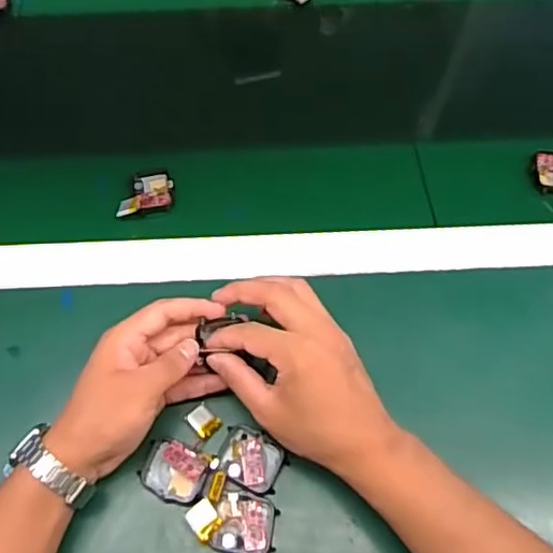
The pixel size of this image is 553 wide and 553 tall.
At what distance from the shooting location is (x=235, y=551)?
0.429 m

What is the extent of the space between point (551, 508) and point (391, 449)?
13.8cm

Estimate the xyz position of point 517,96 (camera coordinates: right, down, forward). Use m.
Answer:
(0.353, -0.268, 0.932)

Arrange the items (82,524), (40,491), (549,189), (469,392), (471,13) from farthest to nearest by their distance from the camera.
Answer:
(471,13)
(549,189)
(469,392)
(82,524)
(40,491)

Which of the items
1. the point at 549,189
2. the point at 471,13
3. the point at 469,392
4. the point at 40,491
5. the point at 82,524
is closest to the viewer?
the point at 40,491

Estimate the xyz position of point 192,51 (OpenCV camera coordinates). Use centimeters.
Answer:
(-17.0, -45.6, 121.8)

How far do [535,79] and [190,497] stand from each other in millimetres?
763

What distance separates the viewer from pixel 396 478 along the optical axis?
0.399 metres

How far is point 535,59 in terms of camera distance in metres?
0.886

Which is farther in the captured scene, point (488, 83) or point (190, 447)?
point (488, 83)

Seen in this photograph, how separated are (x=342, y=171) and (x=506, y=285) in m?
0.190

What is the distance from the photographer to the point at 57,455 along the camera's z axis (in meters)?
0.395

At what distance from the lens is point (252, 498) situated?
44.0cm

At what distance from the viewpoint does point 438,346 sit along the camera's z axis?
1.635 ft

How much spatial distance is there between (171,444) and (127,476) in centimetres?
3.7

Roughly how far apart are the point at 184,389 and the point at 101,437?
82mm

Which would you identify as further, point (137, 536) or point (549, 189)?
point (549, 189)

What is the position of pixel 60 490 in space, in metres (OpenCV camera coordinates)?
(-0.136, 0.133, 0.393)

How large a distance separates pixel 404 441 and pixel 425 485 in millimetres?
28

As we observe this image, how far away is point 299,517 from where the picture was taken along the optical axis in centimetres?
44.6

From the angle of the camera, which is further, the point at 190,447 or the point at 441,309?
the point at 441,309

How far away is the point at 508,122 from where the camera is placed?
959 millimetres

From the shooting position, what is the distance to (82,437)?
396 millimetres
